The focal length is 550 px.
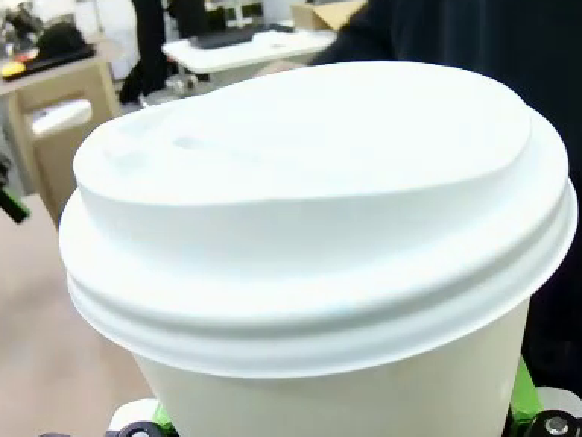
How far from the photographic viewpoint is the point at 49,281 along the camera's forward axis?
598 mm

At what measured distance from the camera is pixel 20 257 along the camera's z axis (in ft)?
2.167

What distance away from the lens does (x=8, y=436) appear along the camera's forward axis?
391 mm

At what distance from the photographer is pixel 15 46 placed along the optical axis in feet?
6.671

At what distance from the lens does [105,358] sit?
46.6 cm

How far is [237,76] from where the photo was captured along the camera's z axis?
1.556 meters

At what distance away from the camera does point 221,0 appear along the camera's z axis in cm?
488.5

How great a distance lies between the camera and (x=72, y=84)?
19.03 inches
